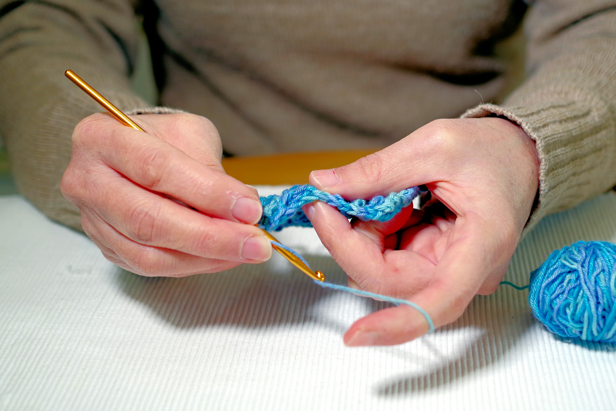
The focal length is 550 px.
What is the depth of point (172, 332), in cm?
22.7
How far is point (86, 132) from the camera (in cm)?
22.1
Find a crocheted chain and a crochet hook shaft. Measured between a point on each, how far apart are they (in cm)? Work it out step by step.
Crocheted chain: pixel (308, 194), depth ~ 22.3 cm
Crochet hook shaft: pixel (136, 127), depth ~ 22.5 cm
Offset in the image plane ~ 7.5 cm
Depth offset = 22.5 - 22.3 = 0.2 cm
Distance = sqrt(offset in the image plane**2 + depth offset**2) = sqrt(7.5**2 + 0.2**2) = 7.5 cm
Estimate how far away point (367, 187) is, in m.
0.220
